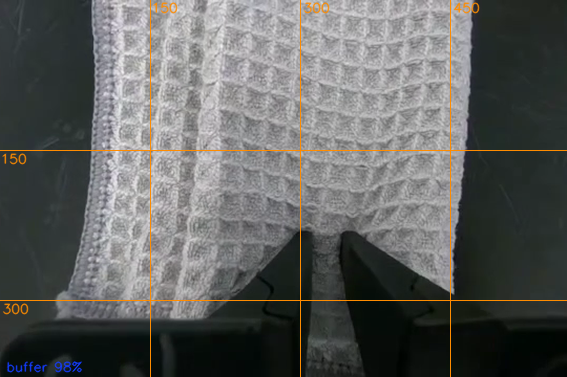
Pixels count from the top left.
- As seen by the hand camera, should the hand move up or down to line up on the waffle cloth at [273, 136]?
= up
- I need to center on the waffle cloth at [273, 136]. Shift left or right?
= left
